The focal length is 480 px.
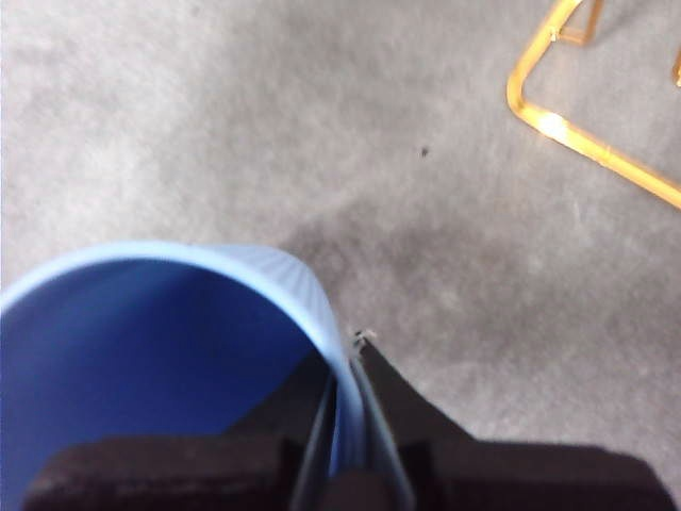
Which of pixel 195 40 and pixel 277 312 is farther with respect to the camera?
pixel 195 40

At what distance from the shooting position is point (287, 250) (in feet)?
0.70

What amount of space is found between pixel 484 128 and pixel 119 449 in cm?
17.4

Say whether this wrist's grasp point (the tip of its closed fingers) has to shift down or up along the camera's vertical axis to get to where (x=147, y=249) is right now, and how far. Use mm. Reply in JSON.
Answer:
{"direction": "up", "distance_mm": 31}

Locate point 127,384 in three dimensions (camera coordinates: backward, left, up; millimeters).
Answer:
(-147, 68, -40)

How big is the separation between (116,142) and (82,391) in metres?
0.16

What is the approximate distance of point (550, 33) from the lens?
187 millimetres

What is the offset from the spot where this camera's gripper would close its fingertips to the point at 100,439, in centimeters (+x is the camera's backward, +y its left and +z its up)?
(-0.9, 6.9, -2.1)

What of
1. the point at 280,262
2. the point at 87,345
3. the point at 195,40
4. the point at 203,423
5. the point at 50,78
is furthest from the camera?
the point at 50,78

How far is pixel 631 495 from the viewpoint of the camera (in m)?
0.05

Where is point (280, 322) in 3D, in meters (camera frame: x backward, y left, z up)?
(-0.202, 0.029, -0.029)

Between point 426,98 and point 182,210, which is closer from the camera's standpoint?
point 426,98

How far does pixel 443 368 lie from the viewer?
187 mm

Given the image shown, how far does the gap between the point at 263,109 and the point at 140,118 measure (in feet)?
0.23

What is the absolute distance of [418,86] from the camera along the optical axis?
202mm

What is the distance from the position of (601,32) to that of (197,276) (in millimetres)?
178

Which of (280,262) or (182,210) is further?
(182,210)

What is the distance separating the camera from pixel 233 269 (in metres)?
0.11

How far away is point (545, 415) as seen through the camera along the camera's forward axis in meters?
0.17

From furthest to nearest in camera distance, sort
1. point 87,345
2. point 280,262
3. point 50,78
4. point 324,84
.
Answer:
point 50,78 → point 324,84 → point 280,262 → point 87,345

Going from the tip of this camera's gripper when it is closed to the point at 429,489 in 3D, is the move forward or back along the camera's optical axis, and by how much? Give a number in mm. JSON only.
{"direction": "back", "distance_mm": 65}

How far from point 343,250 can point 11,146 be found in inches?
8.41

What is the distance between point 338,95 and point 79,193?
0.15 meters

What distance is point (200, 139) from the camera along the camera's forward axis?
0.771ft

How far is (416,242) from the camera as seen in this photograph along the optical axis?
196 mm

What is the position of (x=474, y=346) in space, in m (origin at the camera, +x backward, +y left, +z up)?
(-0.184, -0.048, -0.036)

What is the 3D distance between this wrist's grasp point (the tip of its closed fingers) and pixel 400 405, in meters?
0.03
